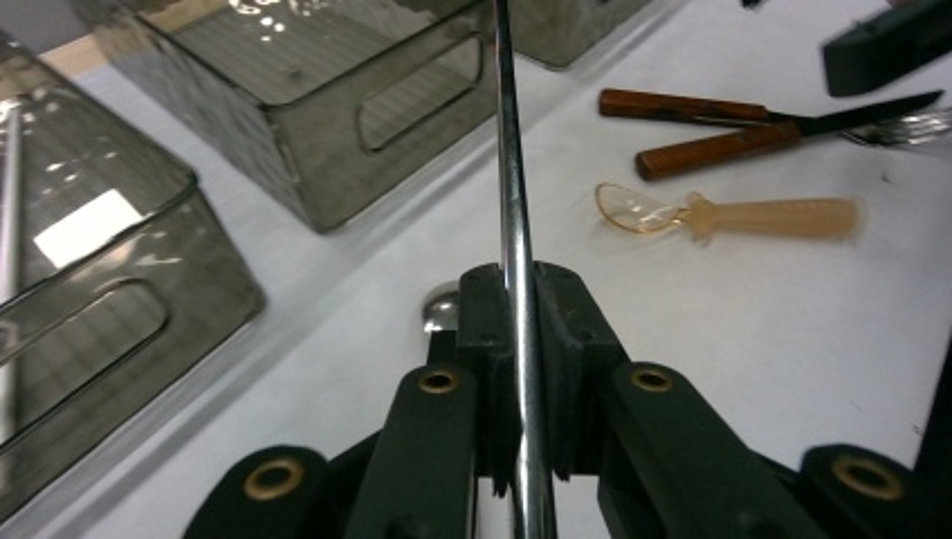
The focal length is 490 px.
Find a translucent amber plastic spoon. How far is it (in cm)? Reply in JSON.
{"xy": [807, 218], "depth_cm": 22.9}
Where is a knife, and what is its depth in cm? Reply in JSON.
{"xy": [665, 162], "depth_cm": 26.0}
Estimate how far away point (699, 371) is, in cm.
19.9
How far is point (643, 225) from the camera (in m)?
0.24
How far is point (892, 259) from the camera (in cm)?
23.1
